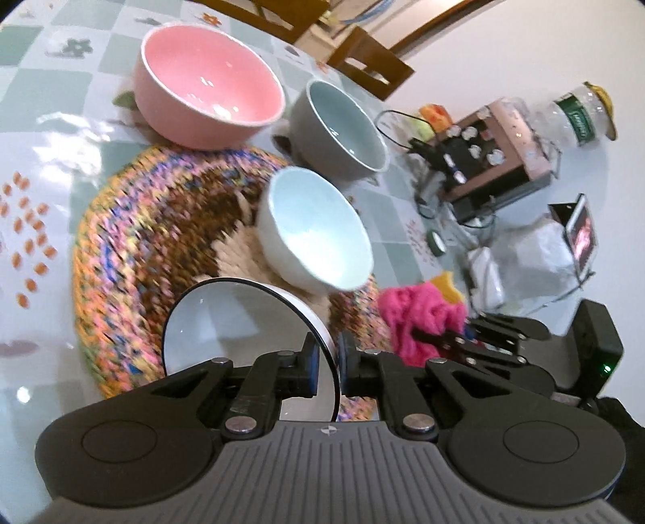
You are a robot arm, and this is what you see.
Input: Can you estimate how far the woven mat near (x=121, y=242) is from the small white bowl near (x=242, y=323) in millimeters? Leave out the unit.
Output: 111
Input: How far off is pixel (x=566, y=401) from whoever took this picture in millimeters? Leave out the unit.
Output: 178
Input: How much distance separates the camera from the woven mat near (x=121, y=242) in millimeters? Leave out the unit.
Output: 182
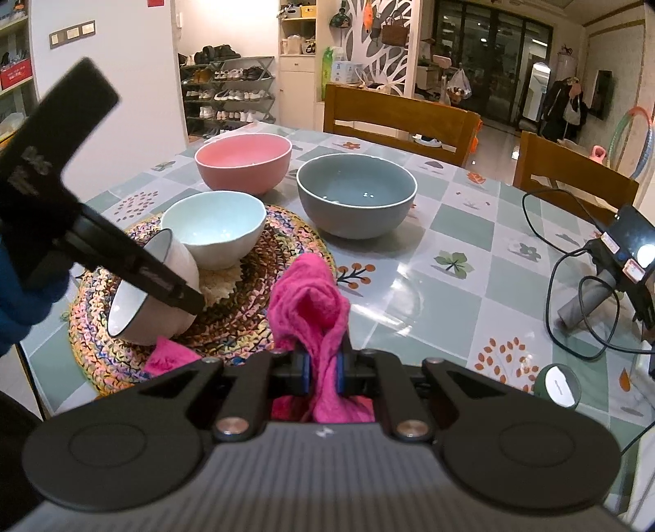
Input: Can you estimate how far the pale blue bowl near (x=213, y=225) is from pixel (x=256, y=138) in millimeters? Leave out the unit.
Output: 228
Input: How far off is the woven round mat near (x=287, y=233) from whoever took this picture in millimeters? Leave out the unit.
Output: 401
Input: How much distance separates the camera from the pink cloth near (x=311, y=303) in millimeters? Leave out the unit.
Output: 120
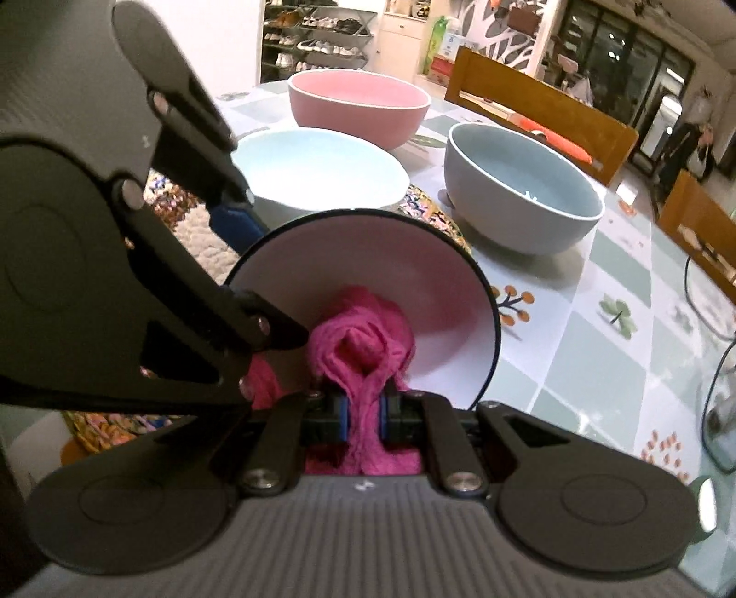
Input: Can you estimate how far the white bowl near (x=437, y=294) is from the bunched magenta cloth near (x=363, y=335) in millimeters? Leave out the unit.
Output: 32
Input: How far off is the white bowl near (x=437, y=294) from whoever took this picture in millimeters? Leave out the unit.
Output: 122
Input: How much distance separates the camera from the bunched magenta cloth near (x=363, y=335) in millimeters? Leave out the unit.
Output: 112
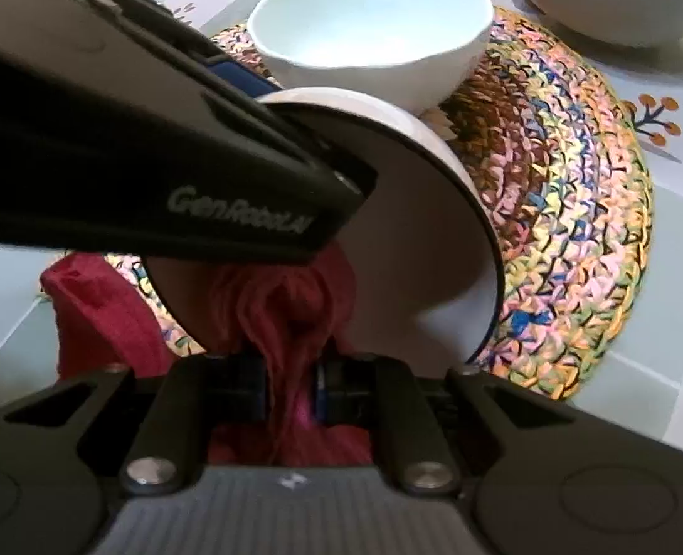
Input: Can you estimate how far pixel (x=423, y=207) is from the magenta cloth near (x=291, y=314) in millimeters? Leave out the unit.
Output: 48
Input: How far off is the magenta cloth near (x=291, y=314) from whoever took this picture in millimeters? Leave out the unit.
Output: 112
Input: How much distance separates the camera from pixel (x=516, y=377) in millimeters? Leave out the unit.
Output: 157
